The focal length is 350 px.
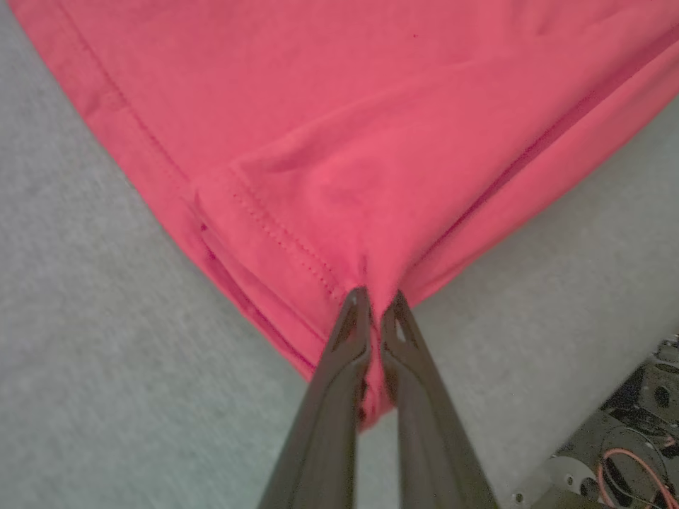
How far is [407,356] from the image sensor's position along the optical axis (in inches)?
3.10

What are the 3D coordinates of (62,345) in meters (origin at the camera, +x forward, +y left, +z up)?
(0.116, 0.089, -0.030)

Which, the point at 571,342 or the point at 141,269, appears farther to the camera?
the point at 571,342

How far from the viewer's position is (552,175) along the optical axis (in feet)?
0.47

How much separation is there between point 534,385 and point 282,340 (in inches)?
4.38

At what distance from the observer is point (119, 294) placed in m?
0.12

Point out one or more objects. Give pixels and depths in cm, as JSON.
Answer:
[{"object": "red hem", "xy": [276, 256], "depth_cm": 12.1}]

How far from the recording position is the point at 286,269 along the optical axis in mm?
120

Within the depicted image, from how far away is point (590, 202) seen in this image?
16.1 centimetres

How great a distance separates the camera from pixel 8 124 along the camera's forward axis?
0.13 m

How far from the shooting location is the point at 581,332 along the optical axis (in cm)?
15.1

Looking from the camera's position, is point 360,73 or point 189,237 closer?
point 189,237

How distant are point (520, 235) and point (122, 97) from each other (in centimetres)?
17.1

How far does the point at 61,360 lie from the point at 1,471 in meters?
0.04

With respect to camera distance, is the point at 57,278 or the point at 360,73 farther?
the point at 360,73

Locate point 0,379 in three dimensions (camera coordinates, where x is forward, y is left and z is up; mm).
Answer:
(112, 107, -39)

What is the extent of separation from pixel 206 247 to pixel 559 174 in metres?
0.15

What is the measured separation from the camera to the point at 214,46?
0.15 metres
